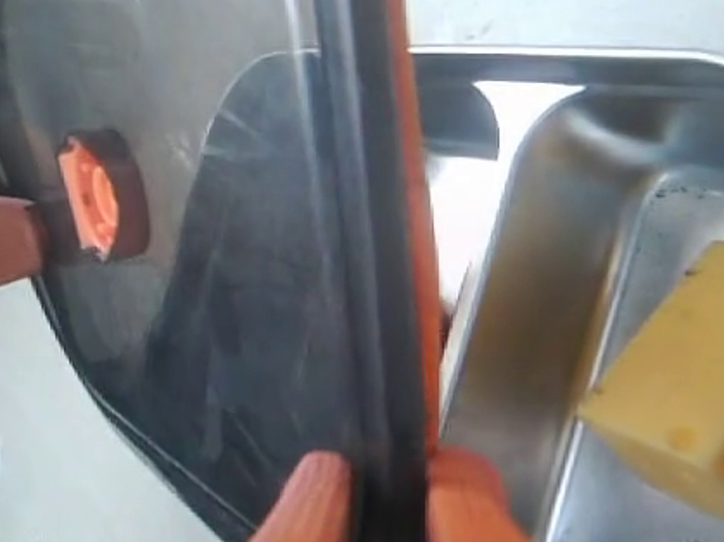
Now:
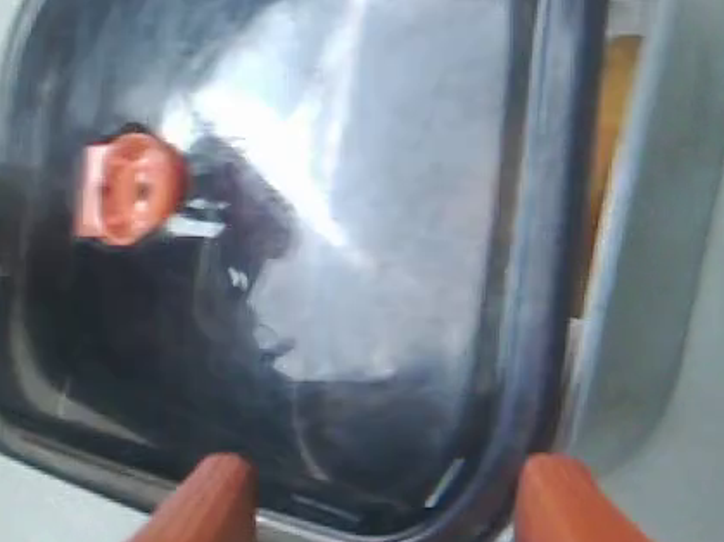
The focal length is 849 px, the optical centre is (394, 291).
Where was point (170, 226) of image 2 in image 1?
moved
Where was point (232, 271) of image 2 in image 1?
moved
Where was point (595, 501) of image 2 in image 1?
on the gripper
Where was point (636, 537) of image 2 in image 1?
on the gripper
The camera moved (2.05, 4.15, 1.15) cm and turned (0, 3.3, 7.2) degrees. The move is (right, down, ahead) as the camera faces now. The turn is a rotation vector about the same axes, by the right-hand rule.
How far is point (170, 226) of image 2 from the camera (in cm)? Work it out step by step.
Same point in image 1: it moved, so can't triangulate
Estimated depth ≈ 20.2 cm
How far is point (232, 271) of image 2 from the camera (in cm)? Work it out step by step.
Same point in image 1: it moved, so can't triangulate
Estimated depth ≈ 18.7 cm
